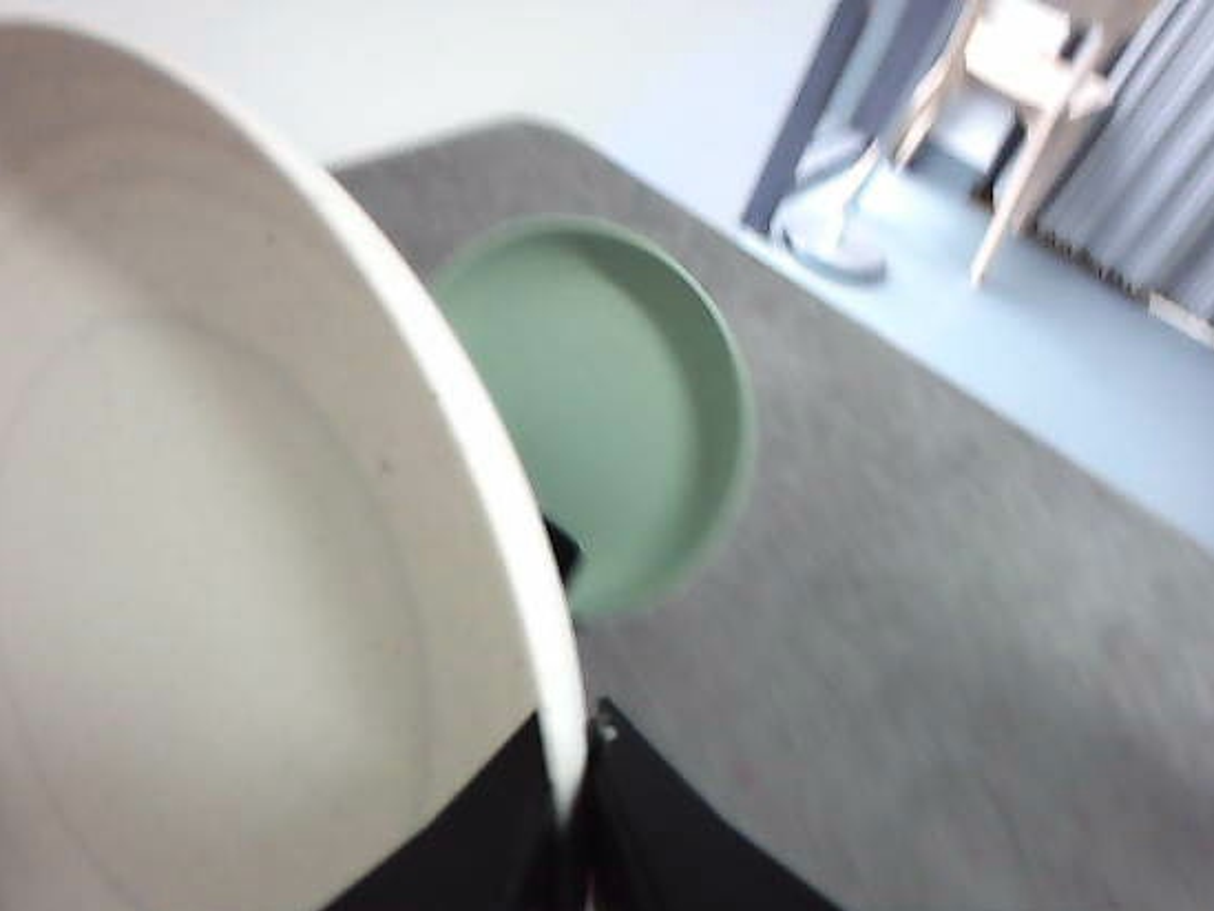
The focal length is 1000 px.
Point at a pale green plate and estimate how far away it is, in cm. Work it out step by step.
Pixel: (615, 407)
Edge pixels: (540, 220), (691, 562)
Span in pixels = sqrt((691 - 540)**2 + (562 - 220)**2) = 374 px
Physical span ~ 18.0 cm
Depth = focal length * physical span / span in pixels = 1000 * 18.0 / 374 = 48.1 cm
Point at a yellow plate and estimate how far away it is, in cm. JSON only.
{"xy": [164, 556], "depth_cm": 18.5}
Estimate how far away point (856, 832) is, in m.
0.505
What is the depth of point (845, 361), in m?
0.801
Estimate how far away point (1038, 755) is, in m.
0.573
